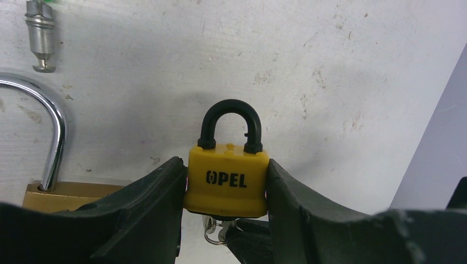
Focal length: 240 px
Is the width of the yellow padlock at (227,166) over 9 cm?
no
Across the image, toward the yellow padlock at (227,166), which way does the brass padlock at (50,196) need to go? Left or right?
right
